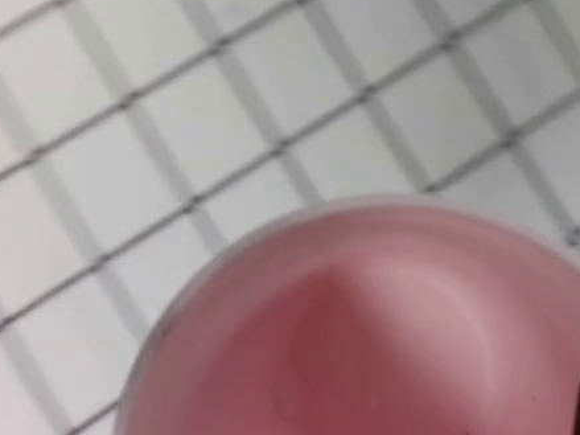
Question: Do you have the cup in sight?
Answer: yes

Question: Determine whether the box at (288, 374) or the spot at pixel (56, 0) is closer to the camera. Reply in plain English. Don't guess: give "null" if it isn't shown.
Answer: null

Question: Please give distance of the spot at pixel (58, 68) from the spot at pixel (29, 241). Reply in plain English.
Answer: The distance of the spot at pixel (58, 68) from the spot at pixel (29, 241) is about 6.4 cm.

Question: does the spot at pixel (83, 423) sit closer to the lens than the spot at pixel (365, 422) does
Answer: no

